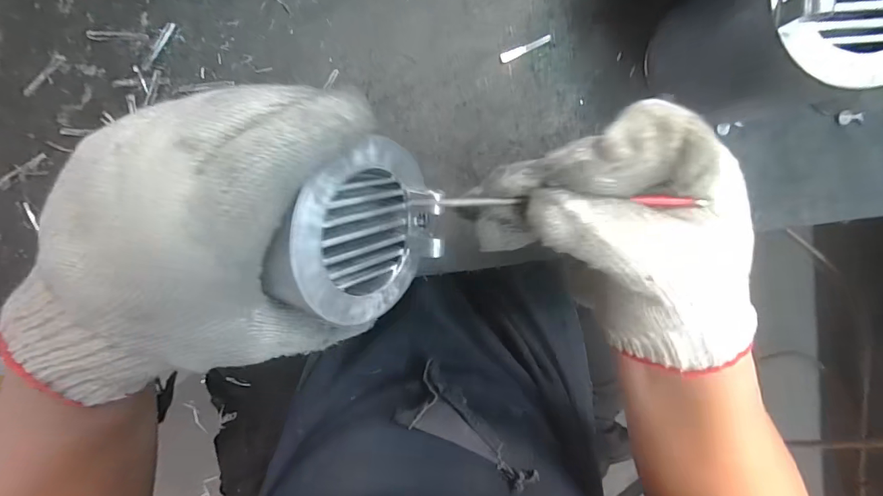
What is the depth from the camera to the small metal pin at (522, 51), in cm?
28.8
